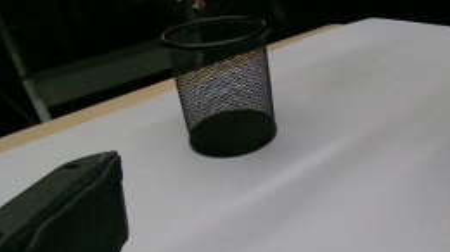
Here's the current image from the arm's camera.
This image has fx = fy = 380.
The cup at (222, 87) — how long is it? I need it in centimetres. Return JSON.

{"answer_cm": 12.0}

Determine the physical width of the cup at (222, 87). I need it in centimetres. Return JSON.

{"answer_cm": 7.4}

